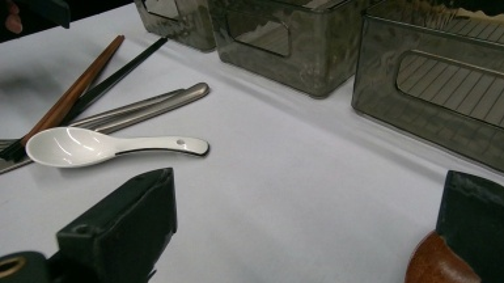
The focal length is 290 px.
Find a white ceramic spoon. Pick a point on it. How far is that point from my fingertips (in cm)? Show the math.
Where the fingertips would meet: at (299, 179), depth: about 11.2 cm
White ceramic spoon: at (79, 144), depth: about 22.1 cm
Forward = object depth - fingertip depth = 22.1 - 11.2 = 10.9 cm
Right of the fingertips: about -16.3 cm
Down from the fingertips: about -1.9 cm
Straight-line distance = sqrt(forward^2 + right^2 + down^2) = sqrt(10.9^2 + (-16.3)^2 + (-1.9)^2) = 19.7 cm
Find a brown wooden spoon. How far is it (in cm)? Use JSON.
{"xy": [445, 281], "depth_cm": 12.3}
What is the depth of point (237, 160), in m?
0.211
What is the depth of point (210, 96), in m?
0.276
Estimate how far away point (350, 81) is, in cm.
27.0
